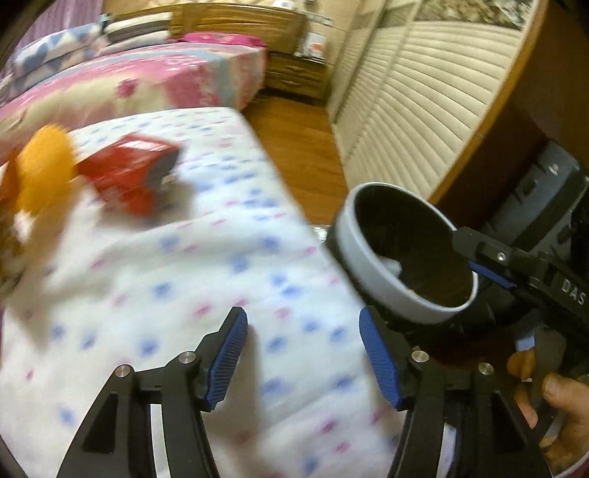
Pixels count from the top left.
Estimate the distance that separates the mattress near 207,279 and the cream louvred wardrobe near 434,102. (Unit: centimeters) 75.1
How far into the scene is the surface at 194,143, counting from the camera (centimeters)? 24.3
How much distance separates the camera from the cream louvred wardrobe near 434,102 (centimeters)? 54.5
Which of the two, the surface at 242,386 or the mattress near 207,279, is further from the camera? mattress near 207,279
